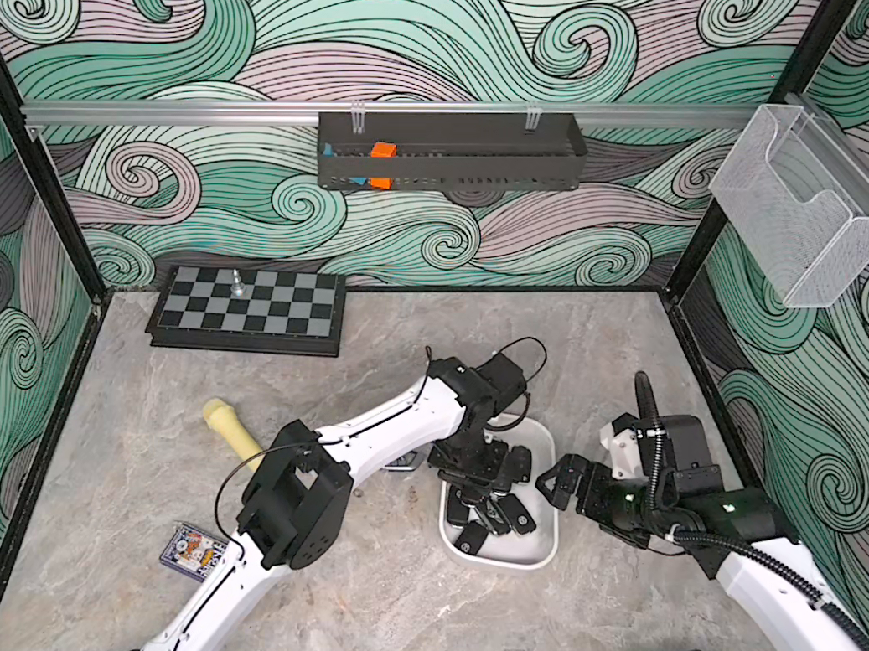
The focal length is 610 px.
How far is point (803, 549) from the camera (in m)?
0.514
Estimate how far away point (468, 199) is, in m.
1.135
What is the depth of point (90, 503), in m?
0.940
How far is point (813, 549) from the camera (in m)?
0.909
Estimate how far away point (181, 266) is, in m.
1.228
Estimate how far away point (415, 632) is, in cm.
82.3
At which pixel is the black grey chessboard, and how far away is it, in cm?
(200, 307), 115.5 cm
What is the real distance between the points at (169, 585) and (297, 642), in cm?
20.0
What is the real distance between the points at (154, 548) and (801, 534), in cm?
97.8
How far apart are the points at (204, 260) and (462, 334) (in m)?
0.537
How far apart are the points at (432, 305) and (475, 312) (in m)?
0.085
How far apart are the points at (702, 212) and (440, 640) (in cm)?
88.5
